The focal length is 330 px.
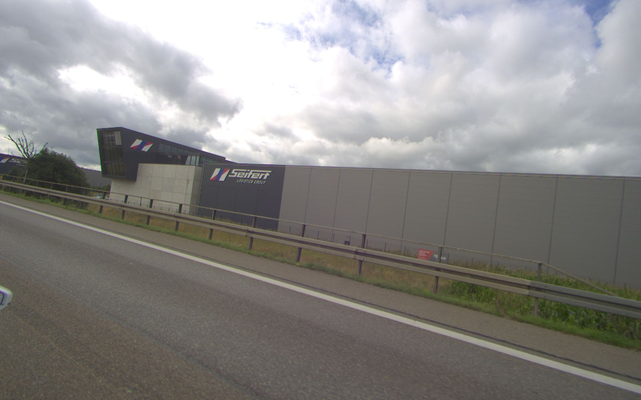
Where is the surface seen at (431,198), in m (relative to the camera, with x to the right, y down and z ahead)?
(19.21, -1.78, 58.00)

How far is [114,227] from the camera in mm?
11615

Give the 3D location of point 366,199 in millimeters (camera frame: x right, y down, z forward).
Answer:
(8724, -1818, 64750)

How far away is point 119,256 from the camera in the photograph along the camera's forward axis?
679 cm

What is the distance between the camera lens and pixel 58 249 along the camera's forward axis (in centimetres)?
674

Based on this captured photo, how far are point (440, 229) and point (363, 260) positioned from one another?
51825 mm

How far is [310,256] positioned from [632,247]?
4296cm

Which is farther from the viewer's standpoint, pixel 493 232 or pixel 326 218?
pixel 326 218

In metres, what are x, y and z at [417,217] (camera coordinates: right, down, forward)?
(17.12, 1.53, 59.00)

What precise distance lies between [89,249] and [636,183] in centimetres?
5959

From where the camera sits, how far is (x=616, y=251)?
44197 mm

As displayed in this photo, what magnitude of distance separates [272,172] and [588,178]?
5896 centimetres

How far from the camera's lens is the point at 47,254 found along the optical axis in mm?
6132

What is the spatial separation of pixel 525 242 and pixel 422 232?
1552 cm

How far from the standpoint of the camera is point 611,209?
4490cm

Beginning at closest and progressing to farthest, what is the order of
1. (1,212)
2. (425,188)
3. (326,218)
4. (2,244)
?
1. (2,244)
2. (1,212)
3. (425,188)
4. (326,218)

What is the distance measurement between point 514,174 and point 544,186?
13.9 ft

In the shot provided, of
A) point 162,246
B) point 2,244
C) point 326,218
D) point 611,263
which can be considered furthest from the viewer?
point 326,218

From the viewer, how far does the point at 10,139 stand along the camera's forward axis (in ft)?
90.2

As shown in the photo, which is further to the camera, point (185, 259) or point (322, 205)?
point (322, 205)

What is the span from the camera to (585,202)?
46.5m

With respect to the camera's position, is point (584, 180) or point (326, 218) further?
point (326, 218)

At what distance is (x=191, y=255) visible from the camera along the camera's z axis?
8093 millimetres
